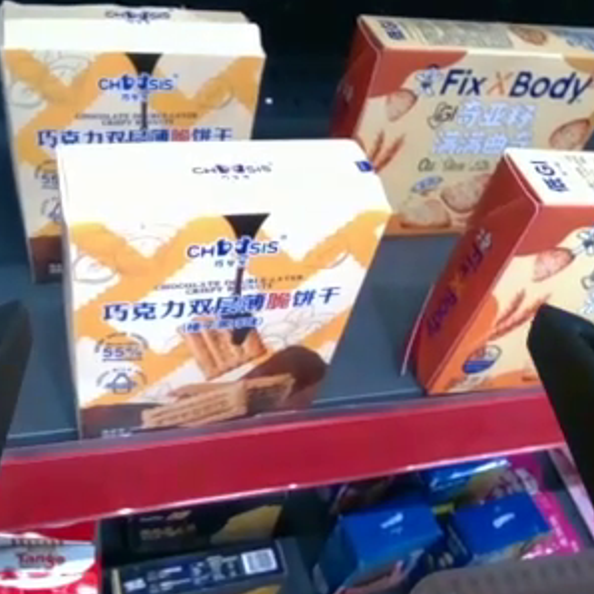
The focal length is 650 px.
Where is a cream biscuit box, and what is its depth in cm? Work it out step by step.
Pixel: (212, 280)
Endpoints: (66, 291), (365, 276)
Span in the image = sqrt((365 - 66)**2 + (291 - 276)**2) = 299 px
Actual span ~ 11.8 cm
Distance from the camera = focal length * actual span / span in the image = 650 * 11.8 / 299 = 25.7 cm
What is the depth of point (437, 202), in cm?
44.3
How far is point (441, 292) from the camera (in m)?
0.341
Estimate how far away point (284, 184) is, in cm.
23.7
